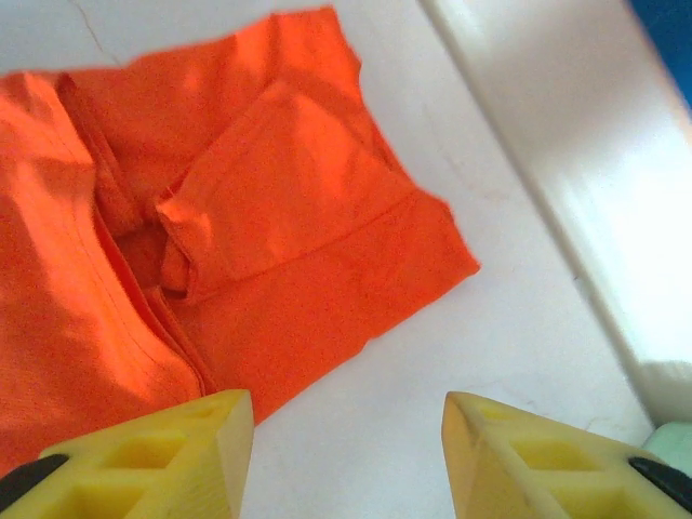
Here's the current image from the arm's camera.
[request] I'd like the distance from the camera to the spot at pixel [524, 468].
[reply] Approximately 0.06 meters.
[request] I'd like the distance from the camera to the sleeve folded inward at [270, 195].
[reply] Approximately 0.28 meters.
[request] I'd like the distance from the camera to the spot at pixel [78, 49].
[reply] Approximately 0.26 meters.
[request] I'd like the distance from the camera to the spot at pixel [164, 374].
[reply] Approximately 0.22 meters.
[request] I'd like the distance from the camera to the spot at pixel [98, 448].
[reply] Approximately 0.07 meters.
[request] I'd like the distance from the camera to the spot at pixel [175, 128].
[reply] Approximately 0.27 meters.
